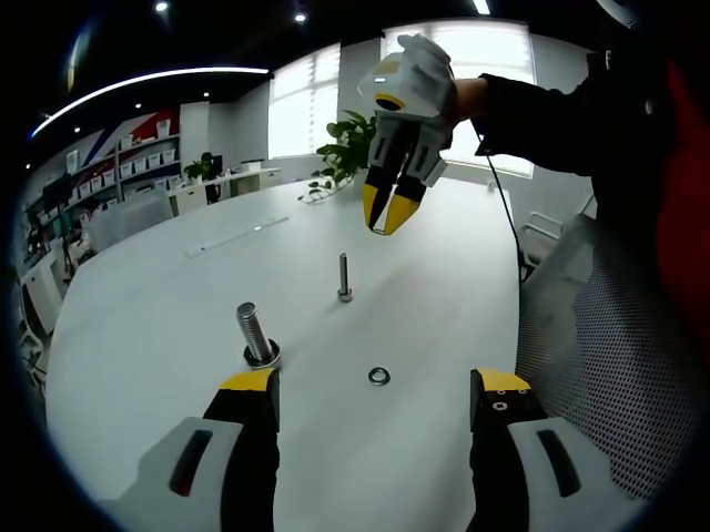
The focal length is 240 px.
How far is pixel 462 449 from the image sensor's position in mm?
126

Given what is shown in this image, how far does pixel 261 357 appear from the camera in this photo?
0.18m

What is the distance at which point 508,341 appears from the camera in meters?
0.22

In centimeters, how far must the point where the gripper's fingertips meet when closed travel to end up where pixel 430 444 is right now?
8.3

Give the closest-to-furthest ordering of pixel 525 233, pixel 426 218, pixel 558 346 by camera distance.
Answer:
pixel 558 346 < pixel 426 218 < pixel 525 233

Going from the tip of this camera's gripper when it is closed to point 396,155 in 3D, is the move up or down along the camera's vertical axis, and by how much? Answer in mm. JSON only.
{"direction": "up", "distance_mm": 181}

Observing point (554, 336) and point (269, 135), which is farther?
point (269, 135)

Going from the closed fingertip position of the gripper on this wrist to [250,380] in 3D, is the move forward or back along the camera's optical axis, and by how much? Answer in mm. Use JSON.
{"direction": "back", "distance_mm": 24}

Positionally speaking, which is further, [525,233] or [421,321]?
[525,233]

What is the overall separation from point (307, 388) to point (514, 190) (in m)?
2.55

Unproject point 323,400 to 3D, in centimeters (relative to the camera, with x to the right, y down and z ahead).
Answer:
(-3.6, 10.6, 16.8)

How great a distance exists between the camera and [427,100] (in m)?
0.15

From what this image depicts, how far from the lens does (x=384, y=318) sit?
0.861 ft

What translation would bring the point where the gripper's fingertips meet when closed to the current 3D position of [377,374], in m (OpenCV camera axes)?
(0.006, 0.033, 0.079)

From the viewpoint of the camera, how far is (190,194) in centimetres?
212.1

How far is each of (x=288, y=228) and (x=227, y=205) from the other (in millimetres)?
515

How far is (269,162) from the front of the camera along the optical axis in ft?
12.89

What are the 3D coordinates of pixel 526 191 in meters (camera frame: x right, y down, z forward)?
(1.618, -0.811, 1.895)

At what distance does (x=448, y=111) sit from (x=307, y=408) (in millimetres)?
288

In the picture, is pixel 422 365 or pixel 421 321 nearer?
pixel 422 365

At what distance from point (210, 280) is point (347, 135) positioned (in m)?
0.75

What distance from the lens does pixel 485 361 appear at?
0.20 metres

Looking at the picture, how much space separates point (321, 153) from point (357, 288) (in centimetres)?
70.0

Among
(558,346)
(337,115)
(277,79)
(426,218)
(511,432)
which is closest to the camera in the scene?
(511,432)

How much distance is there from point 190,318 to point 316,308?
175 millimetres

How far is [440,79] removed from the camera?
0.443 feet

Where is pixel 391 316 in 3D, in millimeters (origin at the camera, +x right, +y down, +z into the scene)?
(27, 52, 266)
